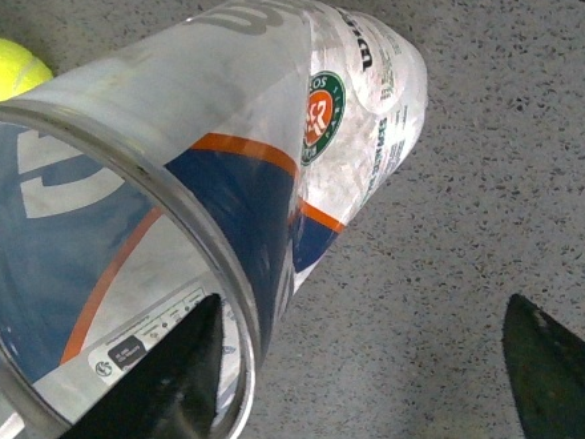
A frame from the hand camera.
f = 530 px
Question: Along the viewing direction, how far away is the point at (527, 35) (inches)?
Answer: Around 9.1 inches.

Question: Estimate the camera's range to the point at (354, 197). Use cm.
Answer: Around 17.9 centimeters.

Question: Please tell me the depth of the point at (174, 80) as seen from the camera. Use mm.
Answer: Around 103 millimeters.

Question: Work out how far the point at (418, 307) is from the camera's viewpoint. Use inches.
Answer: Around 12.2 inches.

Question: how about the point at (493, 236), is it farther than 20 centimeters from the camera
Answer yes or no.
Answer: Yes.

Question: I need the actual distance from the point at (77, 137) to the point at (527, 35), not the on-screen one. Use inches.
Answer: Around 8.5 inches.

